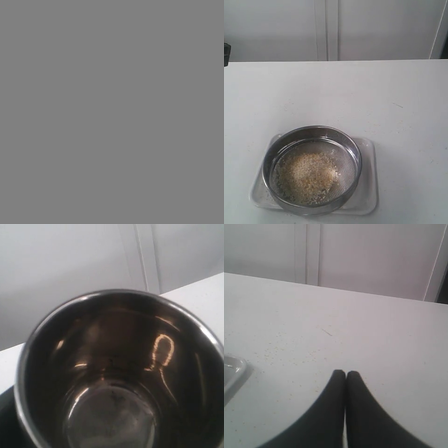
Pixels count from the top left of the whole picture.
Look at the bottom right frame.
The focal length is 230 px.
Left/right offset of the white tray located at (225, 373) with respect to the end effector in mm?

Left: 190 mm.

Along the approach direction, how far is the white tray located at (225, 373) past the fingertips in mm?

221 mm.

